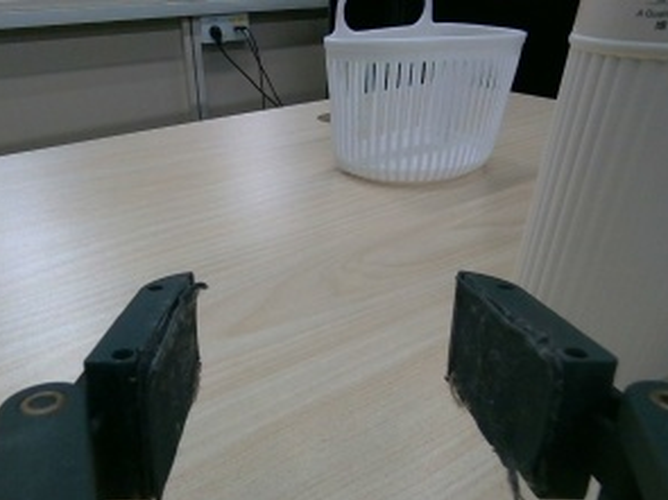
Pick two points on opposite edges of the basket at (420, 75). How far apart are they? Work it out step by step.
True size ≈ 12.7 cm
Edge pixels: (328, 69), (501, 118)
Size in the image = √((501 − 328)² + (118 − 69)²) = 180 px
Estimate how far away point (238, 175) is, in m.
0.378
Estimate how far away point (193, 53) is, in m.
1.632
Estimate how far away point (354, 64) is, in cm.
32.1
